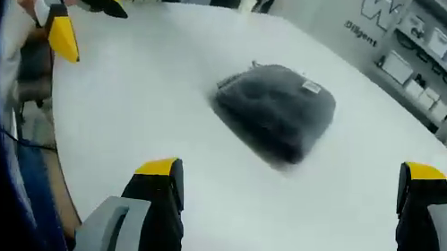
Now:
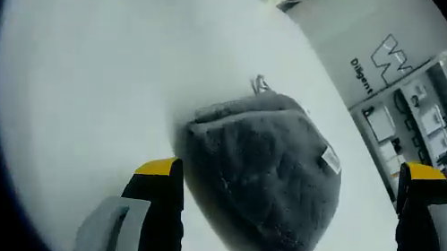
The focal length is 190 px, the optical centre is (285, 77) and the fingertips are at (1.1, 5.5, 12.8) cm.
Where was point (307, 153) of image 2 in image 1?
[290, 86]
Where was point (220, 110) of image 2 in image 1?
[229, 79]
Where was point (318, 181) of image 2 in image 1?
[303, 99]
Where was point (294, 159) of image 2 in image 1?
[280, 90]
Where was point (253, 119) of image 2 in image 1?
[247, 77]
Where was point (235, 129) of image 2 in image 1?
[238, 84]
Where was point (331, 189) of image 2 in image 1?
[319, 102]
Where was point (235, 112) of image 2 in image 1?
[237, 77]
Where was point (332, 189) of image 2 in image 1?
[318, 104]
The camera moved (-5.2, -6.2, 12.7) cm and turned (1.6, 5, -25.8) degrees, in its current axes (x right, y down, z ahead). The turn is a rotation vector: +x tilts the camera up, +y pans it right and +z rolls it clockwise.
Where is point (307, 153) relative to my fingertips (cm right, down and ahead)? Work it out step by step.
Same point in image 1: (290, 86)
Lens distortion: too large to triangulate
Depth ~ 19.4 cm
Right of the camera ~ 2.4 cm
Down from the camera ~ 8.3 cm
From the fingertips = (right, down, depth) - fingertips = (2.4, 8.3, 19.4) - (1.1, 5.5, 12.8) = (1.3, 2.8, 6.6) cm
Between the fingers? no
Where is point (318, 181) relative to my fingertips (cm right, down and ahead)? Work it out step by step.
Same point in image 1: (303, 99)
Lens distortion: too large to triangulate
Depth ~ 17.4 cm
Right of the camera ~ 3.4 cm
Down from the camera ~ 10.8 cm
From the fingertips = (right, down, depth) - fingertips = (3.4, 10.8, 17.4) - (1.1, 5.5, 12.8) = (2.3, 5.3, 4.6) cm
Between the fingers? no
